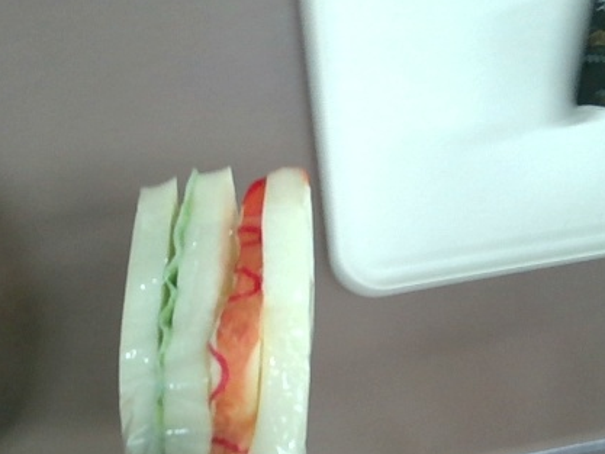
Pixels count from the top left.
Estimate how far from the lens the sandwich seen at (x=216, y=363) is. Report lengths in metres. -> 0.119 metres.
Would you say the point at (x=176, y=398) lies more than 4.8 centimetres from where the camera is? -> Yes.
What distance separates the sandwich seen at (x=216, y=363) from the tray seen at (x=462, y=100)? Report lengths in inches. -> 11.6 inches.
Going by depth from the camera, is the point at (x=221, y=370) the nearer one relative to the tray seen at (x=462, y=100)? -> Yes.
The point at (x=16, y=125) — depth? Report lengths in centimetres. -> 33.4 centimetres.
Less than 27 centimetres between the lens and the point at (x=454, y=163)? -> No.
